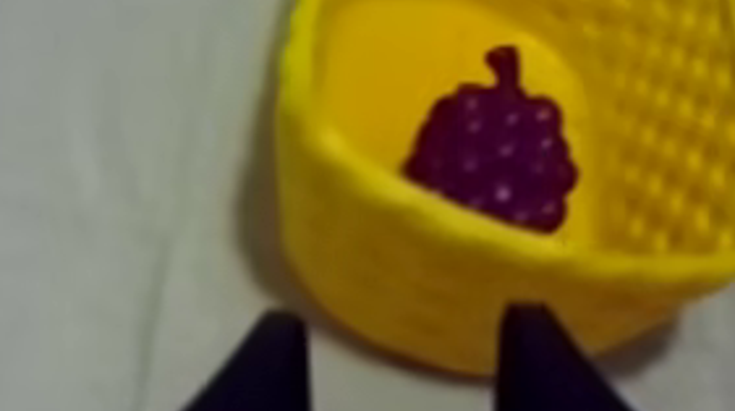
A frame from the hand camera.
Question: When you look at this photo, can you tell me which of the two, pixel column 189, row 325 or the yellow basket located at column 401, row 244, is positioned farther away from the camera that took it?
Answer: Pixel column 189, row 325.

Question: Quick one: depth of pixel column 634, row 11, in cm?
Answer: 45 cm.

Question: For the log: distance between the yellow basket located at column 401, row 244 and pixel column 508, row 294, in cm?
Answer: 4 cm.

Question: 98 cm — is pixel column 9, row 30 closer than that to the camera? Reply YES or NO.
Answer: YES.

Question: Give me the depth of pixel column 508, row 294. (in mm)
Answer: 307 mm.

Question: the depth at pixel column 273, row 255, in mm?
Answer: 387 mm.

